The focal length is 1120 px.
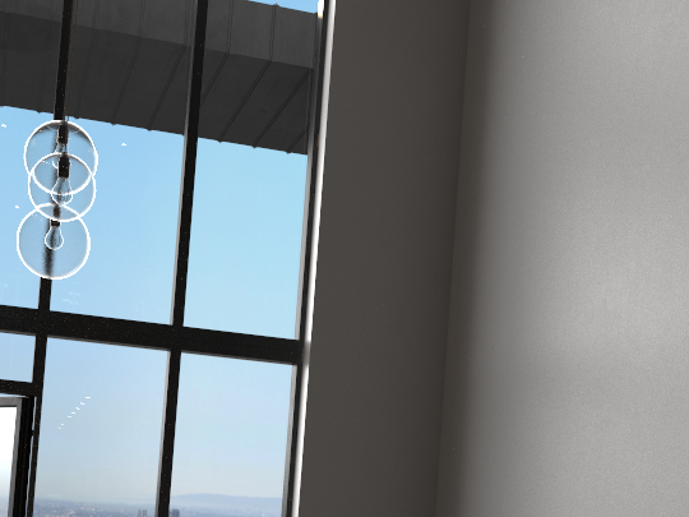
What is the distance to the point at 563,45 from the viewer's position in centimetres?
674

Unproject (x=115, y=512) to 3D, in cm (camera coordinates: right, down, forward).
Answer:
(-147, 161, 698)

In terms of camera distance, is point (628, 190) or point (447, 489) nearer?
point (628, 190)

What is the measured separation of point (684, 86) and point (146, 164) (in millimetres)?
3532

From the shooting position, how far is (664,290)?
209 inches

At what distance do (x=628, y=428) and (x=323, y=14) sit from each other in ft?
12.8

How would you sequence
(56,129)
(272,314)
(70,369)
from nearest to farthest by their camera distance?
(56,129) < (70,369) < (272,314)

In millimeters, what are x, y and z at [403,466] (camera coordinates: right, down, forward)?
(402, 1373, 7379)

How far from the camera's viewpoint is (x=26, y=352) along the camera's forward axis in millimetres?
7032

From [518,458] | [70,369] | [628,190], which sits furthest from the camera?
[70,369]

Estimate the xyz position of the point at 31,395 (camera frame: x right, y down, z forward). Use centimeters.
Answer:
(-197, 84, 691)

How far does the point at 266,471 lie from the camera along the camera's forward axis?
24.1 ft

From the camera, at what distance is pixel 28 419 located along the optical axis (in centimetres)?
693

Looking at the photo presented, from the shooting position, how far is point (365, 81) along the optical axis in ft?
25.8

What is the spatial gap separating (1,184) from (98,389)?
1.43 meters

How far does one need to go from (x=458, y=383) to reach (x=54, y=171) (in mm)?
4629

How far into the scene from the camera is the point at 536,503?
239 inches

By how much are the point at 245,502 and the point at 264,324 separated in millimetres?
1201

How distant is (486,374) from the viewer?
6.97 meters

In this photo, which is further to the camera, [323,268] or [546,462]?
[323,268]

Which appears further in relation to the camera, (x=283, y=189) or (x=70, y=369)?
(x=283, y=189)

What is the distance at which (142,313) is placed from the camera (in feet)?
24.0

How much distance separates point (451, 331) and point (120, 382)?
7.32 ft
